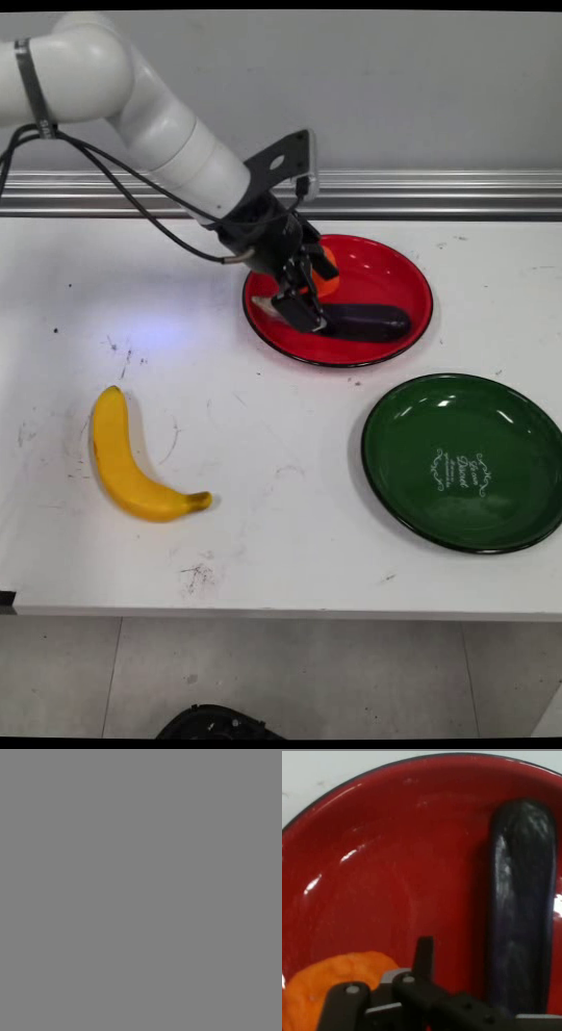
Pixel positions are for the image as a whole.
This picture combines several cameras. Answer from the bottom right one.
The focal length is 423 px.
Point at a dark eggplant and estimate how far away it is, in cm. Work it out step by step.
Pixel: (523, 908)
Edge pixels: (490, 905), (553, 908)
Apparent size = sqrt((553 - 490)^2 + (908 - 905)^2) = 63 px
Actual size: about 3.2 cm
Distance from the camera = focal length * actual size / apparent size = 423 * 3.2 / 63 = 21.5 cm
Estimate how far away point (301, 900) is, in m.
0.256
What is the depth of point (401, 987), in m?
0.126
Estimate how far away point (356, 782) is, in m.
0.253
